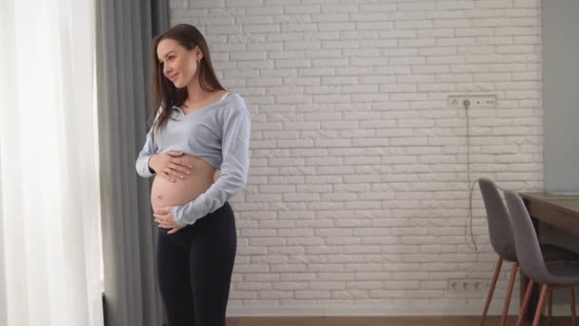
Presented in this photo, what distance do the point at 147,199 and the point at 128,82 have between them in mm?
621

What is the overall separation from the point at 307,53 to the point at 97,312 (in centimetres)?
200

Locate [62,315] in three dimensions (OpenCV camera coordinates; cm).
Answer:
(-92, 62, 239)

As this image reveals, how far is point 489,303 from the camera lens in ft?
11.2

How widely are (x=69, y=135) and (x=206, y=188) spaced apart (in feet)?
2.71

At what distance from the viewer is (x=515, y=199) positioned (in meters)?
2.73

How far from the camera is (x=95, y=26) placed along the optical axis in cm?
264

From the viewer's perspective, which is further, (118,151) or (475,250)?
(475,250)

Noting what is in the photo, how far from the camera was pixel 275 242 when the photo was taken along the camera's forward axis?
380 centimetres

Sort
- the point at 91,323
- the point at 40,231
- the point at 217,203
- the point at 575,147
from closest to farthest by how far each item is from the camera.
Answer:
1. the point at 217,203
2. the point at 40,231
3. the point at 91,323
4. the point at 575,147

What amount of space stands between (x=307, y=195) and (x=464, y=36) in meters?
1.41

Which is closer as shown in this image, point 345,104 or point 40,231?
point 40,231

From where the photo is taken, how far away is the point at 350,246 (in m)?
3.78

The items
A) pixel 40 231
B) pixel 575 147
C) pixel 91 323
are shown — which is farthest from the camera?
pixel 575 147

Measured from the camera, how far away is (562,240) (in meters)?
3.67

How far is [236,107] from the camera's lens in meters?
1.79

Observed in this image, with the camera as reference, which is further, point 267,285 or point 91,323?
point 267,285

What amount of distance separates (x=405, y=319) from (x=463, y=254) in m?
0.56

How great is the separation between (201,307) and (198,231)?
22cm

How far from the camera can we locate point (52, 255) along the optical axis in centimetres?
232

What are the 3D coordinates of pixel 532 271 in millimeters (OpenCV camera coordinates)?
(1116, 496, 2695)

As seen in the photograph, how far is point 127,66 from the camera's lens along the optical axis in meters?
2.86

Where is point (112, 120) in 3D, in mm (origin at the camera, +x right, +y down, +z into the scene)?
(-804, -193, 2676)
